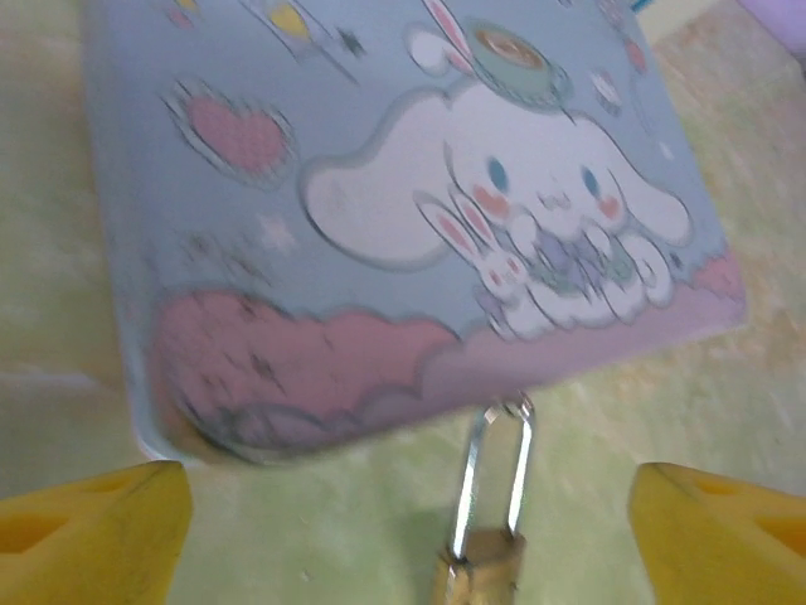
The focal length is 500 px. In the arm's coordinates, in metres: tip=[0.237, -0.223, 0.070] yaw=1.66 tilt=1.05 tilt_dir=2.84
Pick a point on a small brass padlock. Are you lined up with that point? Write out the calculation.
Small brass padlock: pixel (480, 561)
Going straight down, the gripper lands at: (296, 475)
Offset right in the picture ≈ 0.047 m
Offset up in the picture ≈ -0.021 m
Picture right, in the arm's axes = (cos(yaw), sin(yaw)) = (cos(1.66), sin(1.66)) = (-0.089, 0.996)
Picture up, in the arm's axes = (-sin(yaw), cos(yaw)) = (-0.996, -0.089)
Move = offset right · picture right + offset up · picture up = 0.047 · (-0.089, 0.996) + (-0.021) · (-0.996, -0.089) = (0.017, 0.049) m
Goal = tip + move = (0.237, -0.223) + (0.017, 0.049) = (0.254, -0.174) m
Length of the move = √(0.017² + 0.049²) = 0.052 m
Lined up (within 0.02 m)? 0.052 ≥ 0.02, so no
